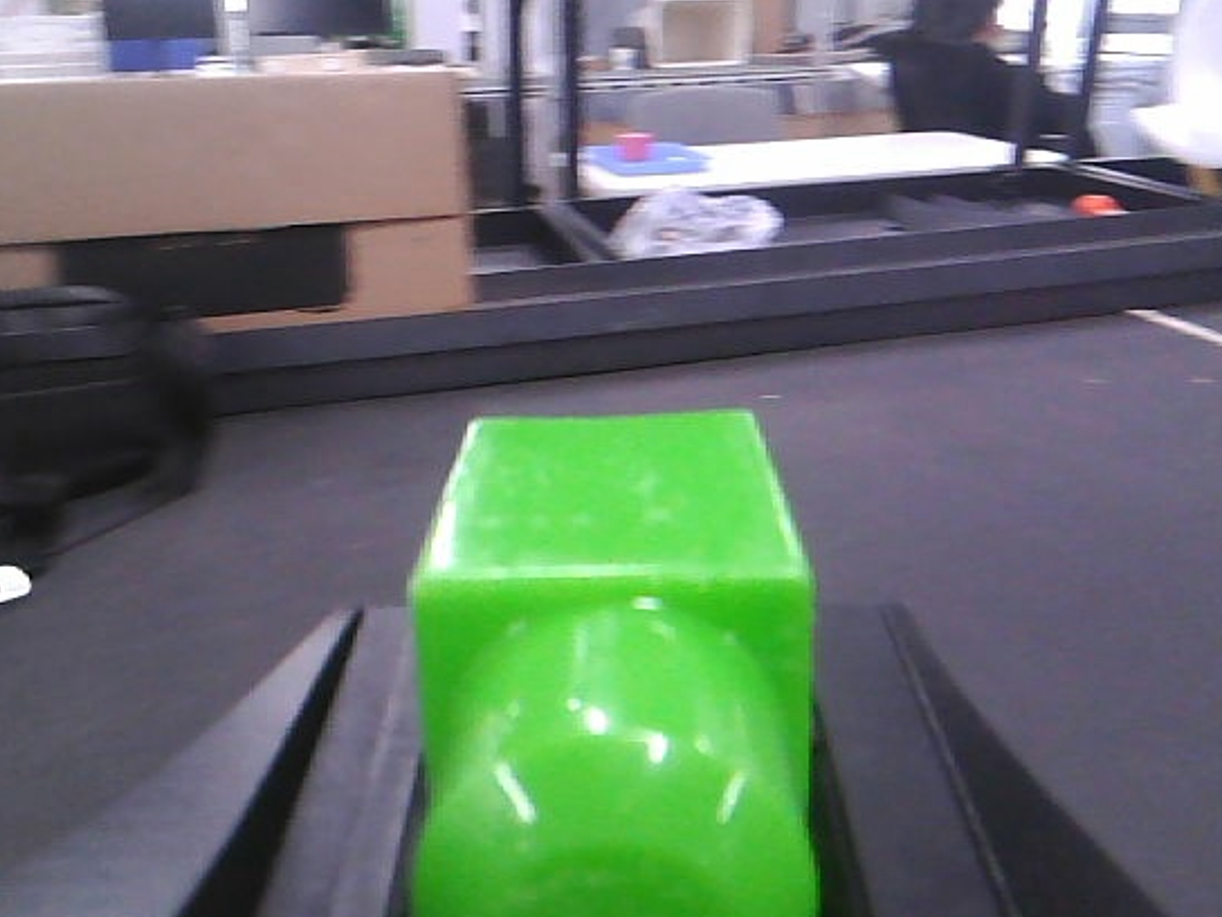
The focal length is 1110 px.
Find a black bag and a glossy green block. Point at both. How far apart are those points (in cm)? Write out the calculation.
Black bag: at (41, 410), depth: about 77.1 cm
Glossy green block: at (609, 614), depth: about 8.6 cm
Offset across the image: about 38.8 cm
Depth offset = 77.1 - 8.6 = 68.5 cm
Straight-line distance = sqrt(offset across the image^2 + depth offset^2) = sqrt(38.8^2 + 68.5^2) = 78.7 cm
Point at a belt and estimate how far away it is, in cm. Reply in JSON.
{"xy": [1074, 547], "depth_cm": 72.2}
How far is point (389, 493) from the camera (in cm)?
80.6
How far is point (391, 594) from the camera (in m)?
0.673
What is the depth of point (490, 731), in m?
0.081
